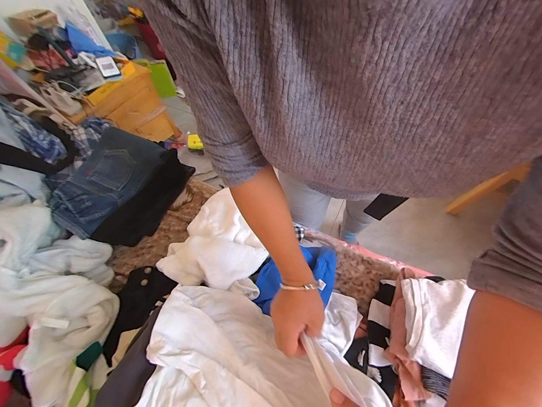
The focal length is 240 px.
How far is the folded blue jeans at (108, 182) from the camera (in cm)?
66.2
